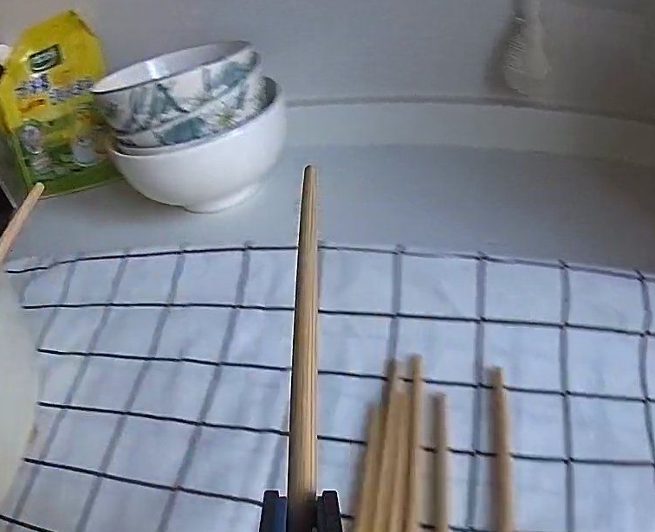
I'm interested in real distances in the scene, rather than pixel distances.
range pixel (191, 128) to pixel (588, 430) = 296mm
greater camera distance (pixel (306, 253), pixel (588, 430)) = Pixel (588, 430)
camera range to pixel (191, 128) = 338mm
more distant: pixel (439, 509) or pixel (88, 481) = Pixel (88, 481)
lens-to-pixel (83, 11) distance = 411mm
